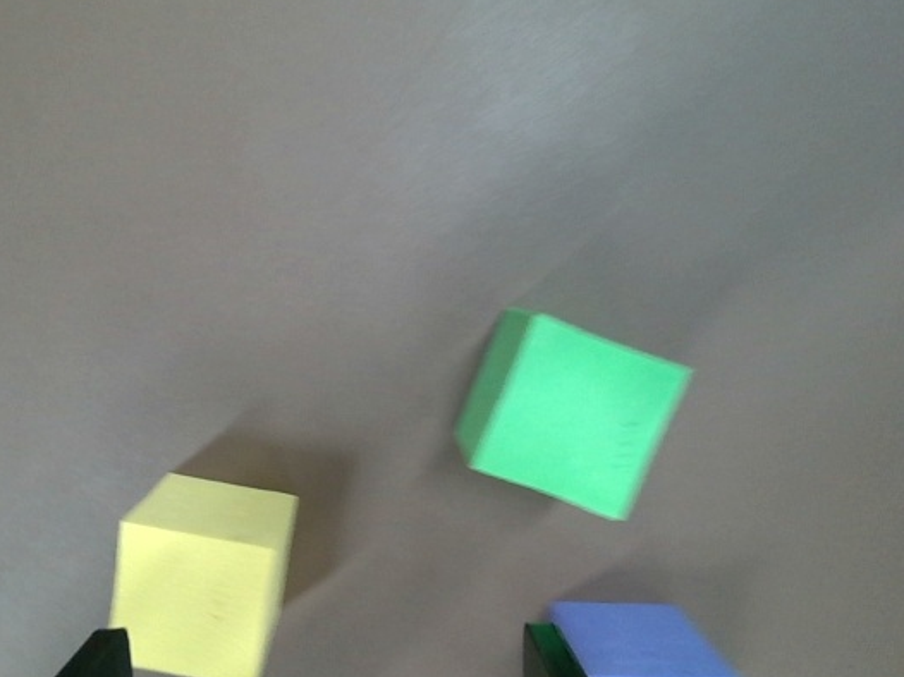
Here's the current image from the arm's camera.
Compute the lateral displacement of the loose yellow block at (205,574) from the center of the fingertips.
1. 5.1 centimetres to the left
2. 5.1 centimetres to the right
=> 1.
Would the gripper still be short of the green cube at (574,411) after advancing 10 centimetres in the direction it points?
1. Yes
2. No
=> 2.
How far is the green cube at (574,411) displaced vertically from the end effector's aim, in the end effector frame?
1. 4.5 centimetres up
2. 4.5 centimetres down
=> 1.
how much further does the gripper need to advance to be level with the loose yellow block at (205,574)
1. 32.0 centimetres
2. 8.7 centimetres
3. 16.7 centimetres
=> 2.
